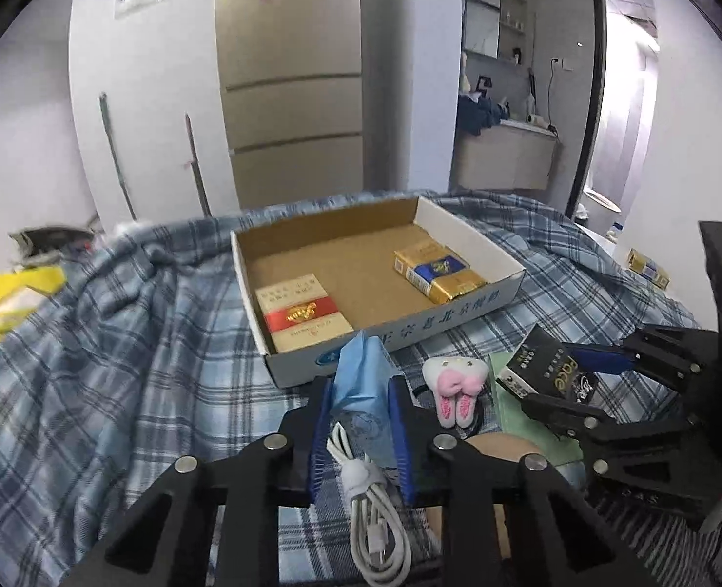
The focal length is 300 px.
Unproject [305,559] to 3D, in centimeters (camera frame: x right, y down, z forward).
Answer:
(-3.0, 14.1, 11.0)

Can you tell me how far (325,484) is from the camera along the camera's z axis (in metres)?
0.149

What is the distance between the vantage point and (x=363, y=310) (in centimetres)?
26.4

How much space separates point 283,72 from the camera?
2.700 feet

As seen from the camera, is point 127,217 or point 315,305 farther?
point 127,217

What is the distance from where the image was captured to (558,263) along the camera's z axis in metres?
0.332

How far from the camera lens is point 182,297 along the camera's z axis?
0.256 metres

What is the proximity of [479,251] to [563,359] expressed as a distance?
170 millimetres

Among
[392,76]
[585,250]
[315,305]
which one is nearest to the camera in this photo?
[315,305]

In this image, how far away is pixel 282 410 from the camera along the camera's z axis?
18.9 cm

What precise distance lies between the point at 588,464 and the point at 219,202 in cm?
175.8

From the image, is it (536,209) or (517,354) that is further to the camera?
(536,209)

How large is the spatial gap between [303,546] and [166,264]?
1.030 ft

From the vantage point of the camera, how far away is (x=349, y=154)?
1.109m

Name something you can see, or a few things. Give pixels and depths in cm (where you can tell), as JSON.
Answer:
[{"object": "blue pack", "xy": [359, 368], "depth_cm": 12.0}, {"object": "cable", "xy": [374, 515]}, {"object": "box", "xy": [461, 290]}]

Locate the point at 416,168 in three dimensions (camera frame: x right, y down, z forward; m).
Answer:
(0.260, -0.589, 1.309)

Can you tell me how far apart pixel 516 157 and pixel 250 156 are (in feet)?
4.513

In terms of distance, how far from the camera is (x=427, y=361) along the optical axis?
7.88 inches
